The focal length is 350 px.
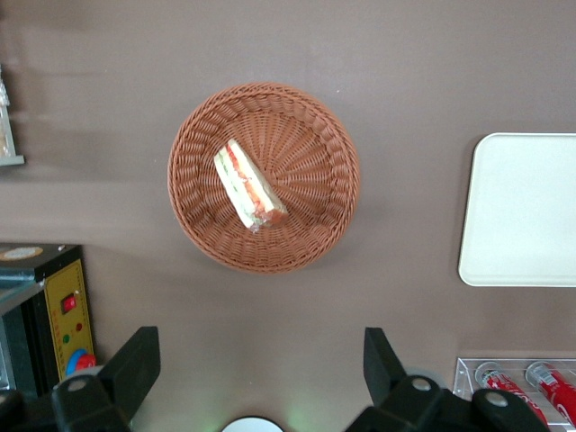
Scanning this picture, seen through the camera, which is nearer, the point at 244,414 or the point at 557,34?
the point at 557,34

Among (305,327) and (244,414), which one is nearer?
(305,327)

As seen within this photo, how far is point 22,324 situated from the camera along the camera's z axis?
0.49 meters

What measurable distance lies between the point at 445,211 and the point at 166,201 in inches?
18.73

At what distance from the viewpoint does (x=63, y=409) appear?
0.09 meters

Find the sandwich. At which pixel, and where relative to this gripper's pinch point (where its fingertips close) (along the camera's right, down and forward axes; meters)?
(249, 186), offset (-0.045, -0.100, 0.330)

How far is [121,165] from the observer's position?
0.58m

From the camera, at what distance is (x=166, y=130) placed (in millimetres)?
567

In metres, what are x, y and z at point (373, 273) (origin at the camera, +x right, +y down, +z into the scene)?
(0.149, 0.094, 0.625)

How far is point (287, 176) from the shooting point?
22.72 inches

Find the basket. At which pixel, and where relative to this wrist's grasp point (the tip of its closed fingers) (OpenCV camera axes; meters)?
(332, 145), offset (0.077, -0.169, 0.377)

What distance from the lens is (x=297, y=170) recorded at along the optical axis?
1.884ft

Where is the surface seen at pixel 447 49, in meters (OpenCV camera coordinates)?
(0.242, -0.264, 0.533)

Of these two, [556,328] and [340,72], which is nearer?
[340,72]

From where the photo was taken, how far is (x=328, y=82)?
54.6 cm

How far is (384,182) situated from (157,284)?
44.1 cm

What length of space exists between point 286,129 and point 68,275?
0.43 m

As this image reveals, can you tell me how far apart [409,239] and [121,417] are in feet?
1.89

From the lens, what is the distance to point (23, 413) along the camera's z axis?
99 millimetres
